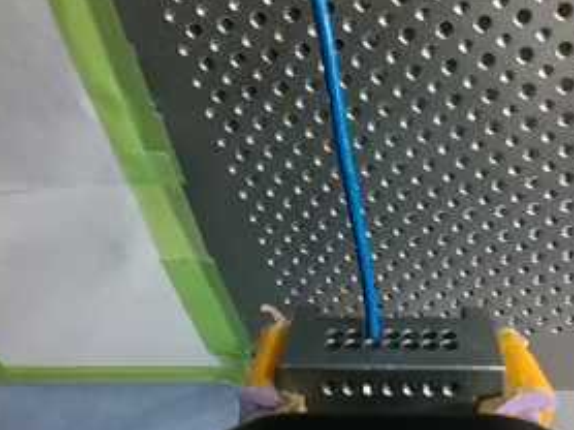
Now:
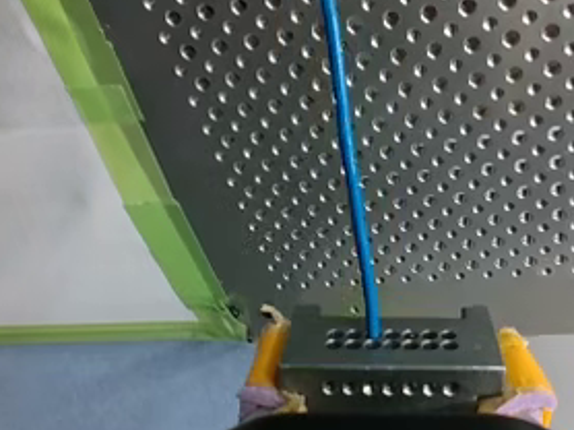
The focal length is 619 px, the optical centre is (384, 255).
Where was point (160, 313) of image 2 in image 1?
[185, 358]
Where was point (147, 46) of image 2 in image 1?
[193, 119]
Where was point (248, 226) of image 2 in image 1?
[276, 280]
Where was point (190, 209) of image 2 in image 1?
[222, 264]
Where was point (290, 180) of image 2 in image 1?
[318, 240]
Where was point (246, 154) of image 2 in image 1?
[278, 215]
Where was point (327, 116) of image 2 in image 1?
hidden
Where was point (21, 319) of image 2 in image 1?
[50, 360]
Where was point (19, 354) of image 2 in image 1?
[44, 393]
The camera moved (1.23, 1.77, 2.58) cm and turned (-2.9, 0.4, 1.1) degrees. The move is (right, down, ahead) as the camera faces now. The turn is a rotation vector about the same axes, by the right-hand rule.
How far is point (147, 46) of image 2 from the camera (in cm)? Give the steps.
Same point in image 1: (193, 119)
Lens distortion: small
Without the rotation = (193, 119) rotated by (2.9, -0.4, -1.1) degrees = (183, 89)
Parallax in y = 89 - 46 = 43 px
Pixels from centre = 89 - 255 = -166 px
Depth = (focal length * move down - pixels from centre * move ahead) / parallax = (619 * 1.77 - (-166) * 2.58) / 43 = (1095.63 - (-428.28)) / 43 = 1523.91 / 43 = 35.4 cm
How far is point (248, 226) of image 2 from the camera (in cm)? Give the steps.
Same point in image 1: (276, 280)
Lens distortion: small
Without the rotation = (276, 280) rotated by (2.9, -0.4, -1.1) degrees = (272, 251)
Parallax in y = 251 - 226 = 25 px
Pixels from centre = 251 - 255 = -4 px
Depth = (focal length * move down - pixels from centre * move ahead) / parallax = (619 * 1.77 - (-4) * 2.58) / 25 = (1095.63 - (-10.32)) / 25 = 1105.95 / 25 = 44.2 cm
